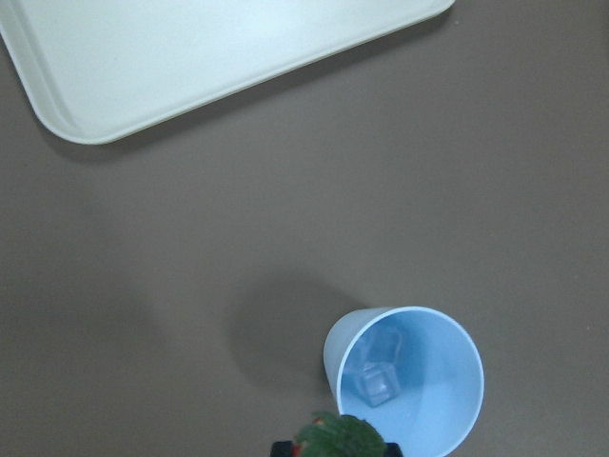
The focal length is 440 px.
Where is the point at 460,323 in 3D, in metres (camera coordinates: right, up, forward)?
(0.110, -0.065, 0.313)

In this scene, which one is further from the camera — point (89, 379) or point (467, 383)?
point (89, 379)

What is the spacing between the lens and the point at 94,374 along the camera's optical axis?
0.885 ft

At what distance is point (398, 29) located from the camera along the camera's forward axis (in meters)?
0.319

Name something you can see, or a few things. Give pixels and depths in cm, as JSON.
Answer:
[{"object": "ice", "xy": [376, 381], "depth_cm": 28.3}, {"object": "strawberry", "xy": [338, 438], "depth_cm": 13.8}]

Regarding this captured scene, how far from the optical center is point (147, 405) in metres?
0.274

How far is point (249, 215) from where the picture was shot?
293mm

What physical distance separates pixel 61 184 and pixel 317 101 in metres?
0.174

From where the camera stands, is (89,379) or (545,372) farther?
(545,372)

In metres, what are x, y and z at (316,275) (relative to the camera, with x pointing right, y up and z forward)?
(0.008, -0.030, 0.298)

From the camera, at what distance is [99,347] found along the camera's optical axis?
0.271 m

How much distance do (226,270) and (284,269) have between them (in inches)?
1.47

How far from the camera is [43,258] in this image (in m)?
0.269

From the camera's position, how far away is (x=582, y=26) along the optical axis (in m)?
0.349

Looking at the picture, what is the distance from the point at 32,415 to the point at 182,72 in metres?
0.231

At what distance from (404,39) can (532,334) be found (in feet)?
0.767

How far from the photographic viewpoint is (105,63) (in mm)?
283

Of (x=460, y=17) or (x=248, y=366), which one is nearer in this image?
(x=248, y=366)
